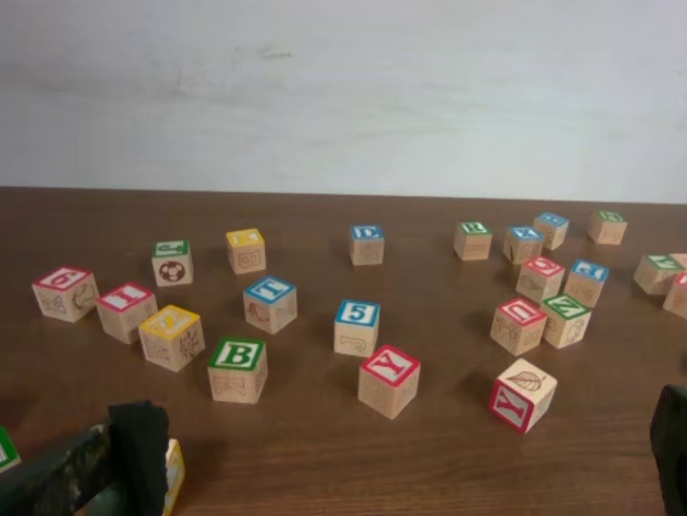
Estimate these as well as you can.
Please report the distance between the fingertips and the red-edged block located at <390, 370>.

21.2 cm

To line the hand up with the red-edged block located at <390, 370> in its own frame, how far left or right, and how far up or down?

left by 0.3 cm, then down by 12.7 cm

